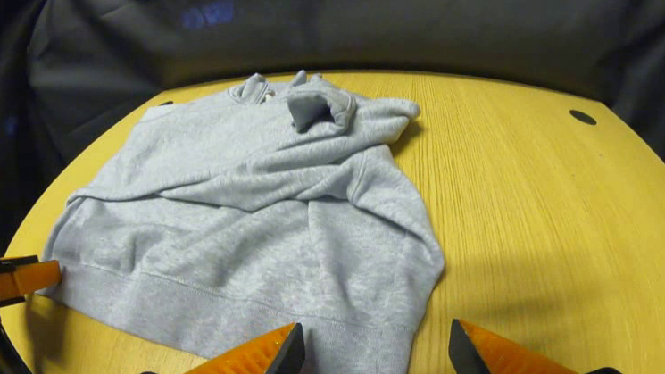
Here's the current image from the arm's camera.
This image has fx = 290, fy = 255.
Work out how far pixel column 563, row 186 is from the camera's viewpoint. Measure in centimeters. 22.5 centimeters
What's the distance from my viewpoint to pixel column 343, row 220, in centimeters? 20.6 centimeters
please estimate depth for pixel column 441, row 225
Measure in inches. 8.2 inches
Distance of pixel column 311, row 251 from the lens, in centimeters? 19.0 centimeters
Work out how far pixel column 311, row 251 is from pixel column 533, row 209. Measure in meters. 0.193 meters
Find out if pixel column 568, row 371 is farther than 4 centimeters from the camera Yes
